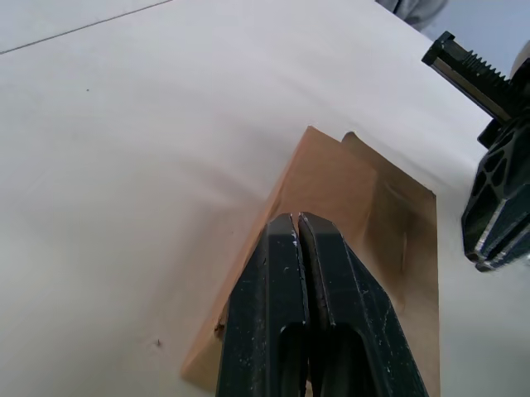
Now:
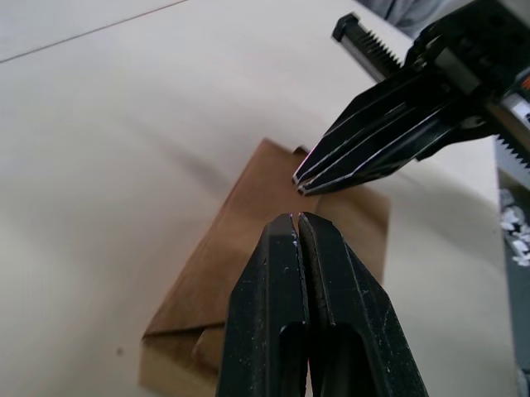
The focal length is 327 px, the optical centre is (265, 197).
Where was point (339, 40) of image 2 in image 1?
moved
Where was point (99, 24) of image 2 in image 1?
[114, 12]
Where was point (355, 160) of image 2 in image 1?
moved
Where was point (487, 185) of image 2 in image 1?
hidden
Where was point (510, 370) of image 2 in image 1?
out of view
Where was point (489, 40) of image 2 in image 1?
out of view
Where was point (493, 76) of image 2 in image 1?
out of view
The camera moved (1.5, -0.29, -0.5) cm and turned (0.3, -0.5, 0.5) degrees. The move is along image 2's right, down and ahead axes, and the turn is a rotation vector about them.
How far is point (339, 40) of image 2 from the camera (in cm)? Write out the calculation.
Match in image 1: it moved, so can't triangulate
Estimated depth ≈ 16.5 cm
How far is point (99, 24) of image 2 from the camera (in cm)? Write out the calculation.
Match in image 1: (114, 12)
Lens distortion: small
With the camera's turn undone = (114, 12) rotated by (-0.3, 0.5, -0.5) degrees = (116, 16)
Disparity in x = 116 - 99 = 17 px
Pixels from centre = 116 - 265 = -149 px
Depth = (focal length · move right - pixels from centre · move ahead) / disparity = (327 · 1.5 - (-149) · (-0.5)) / 17 = (490.5 - 74.5) / 17 = 416 / 17 = 24.5 cm
